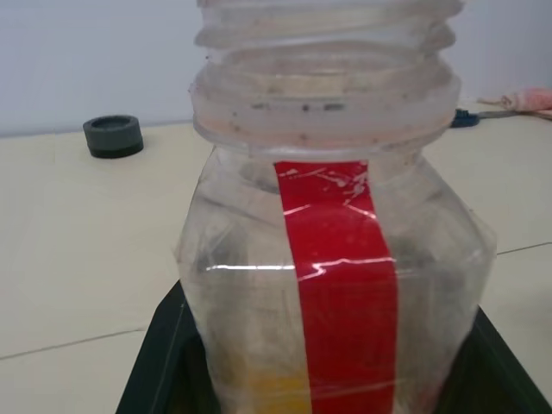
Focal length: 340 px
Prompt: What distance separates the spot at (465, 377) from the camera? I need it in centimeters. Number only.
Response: 7

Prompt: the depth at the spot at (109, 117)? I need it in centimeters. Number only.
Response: 43

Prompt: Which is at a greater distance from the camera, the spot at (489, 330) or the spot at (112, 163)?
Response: spot at (112, 163)

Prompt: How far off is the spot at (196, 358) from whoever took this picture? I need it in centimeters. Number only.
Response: 6

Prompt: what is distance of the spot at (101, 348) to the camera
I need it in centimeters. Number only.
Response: 18

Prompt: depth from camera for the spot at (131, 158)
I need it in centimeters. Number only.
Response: 40

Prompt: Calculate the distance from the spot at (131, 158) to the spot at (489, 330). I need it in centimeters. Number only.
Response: 41

